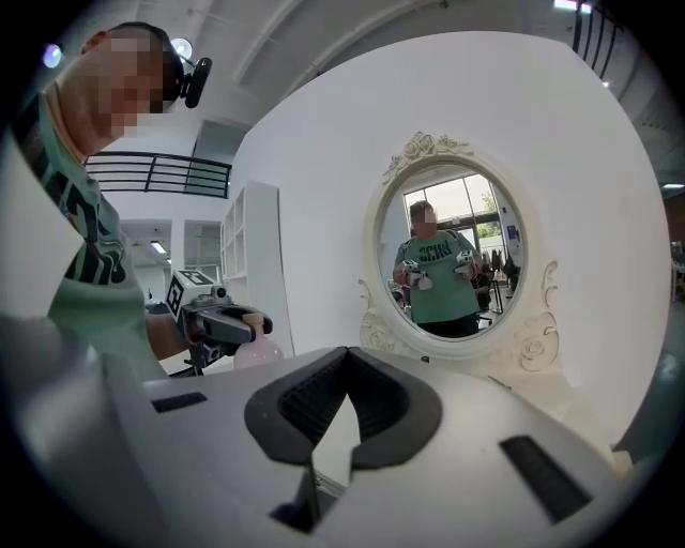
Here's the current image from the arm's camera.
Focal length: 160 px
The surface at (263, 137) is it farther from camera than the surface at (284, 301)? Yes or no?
Yes
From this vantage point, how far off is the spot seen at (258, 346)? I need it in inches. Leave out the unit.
7.8
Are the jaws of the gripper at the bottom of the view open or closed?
Partly open, with tips together
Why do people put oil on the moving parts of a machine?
Oil reduces friction, so the parts move smoothly and wear out more slowly.
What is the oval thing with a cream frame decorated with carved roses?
It is a mirror in an ornate frame.
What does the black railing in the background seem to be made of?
The railing seems to be made of metal.
